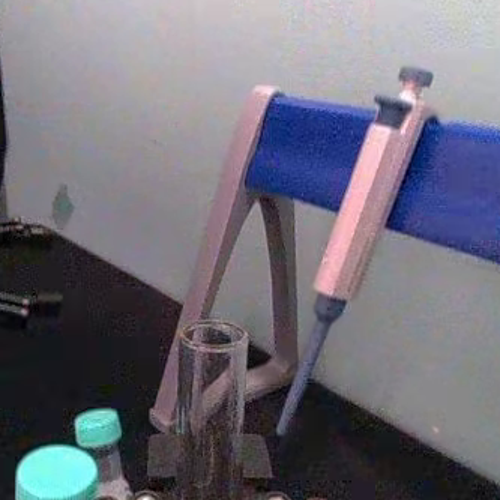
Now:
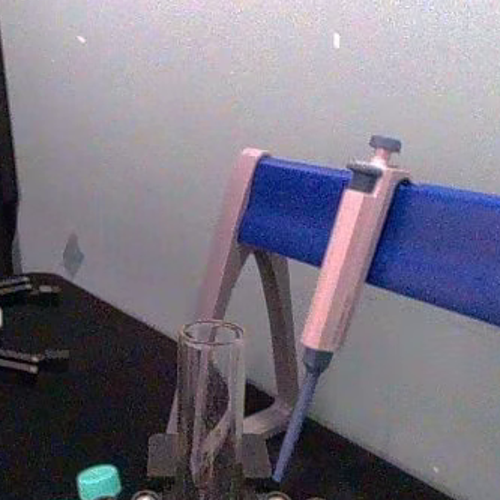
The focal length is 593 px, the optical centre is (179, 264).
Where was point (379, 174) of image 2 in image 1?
[408, 109]
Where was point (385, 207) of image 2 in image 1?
[411, 146]
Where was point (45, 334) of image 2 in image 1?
[34, 284]
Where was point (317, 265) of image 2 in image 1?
[333, 207]
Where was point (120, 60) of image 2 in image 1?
out of view
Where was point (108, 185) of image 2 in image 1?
[103, 132]
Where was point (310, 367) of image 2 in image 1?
[321, 315]
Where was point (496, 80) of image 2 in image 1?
out of view
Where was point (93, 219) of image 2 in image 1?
[86, 168]
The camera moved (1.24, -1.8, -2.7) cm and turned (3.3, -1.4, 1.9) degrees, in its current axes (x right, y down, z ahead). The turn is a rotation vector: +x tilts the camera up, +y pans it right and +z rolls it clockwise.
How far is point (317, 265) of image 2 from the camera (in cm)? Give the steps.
Same point in image 1: (333, 207)
Lens distortion: small
With the camera's turn undone = (333, 207) rotated by (-3.3, 1.4, -1.9) degrees = (346, 236)
Disparity in x = 346 − 317 = 29 px
Pixels from centre = 346 − 179 = 167 px
Depth = (focal length × move right − pixels from centre × move ahead) / disparity = (593 × 1.24 − 167 × (-2.7)) / 29 = (735.32 − (-450.9)) / 29 = 1186.22 / 29 = 40.9 cm
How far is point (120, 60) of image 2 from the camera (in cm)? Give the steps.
Same point in image 1: out of view, so can't triangulate
Depth ≈ 76.8 cm
